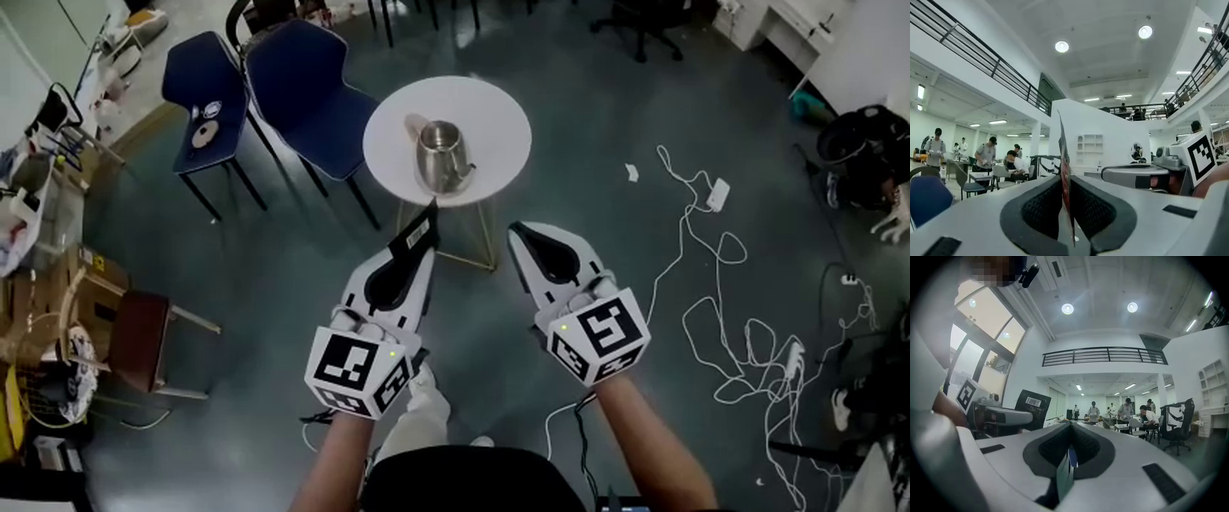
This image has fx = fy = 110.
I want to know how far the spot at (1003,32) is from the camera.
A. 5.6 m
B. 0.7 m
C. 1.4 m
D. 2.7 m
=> D. 2.7 m
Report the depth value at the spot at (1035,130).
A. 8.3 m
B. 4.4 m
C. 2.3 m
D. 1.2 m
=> B. 4.4 m
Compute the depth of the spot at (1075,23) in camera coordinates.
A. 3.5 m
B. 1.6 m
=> A. 3.5 m
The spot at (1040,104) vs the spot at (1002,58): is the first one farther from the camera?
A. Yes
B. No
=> A. Yes
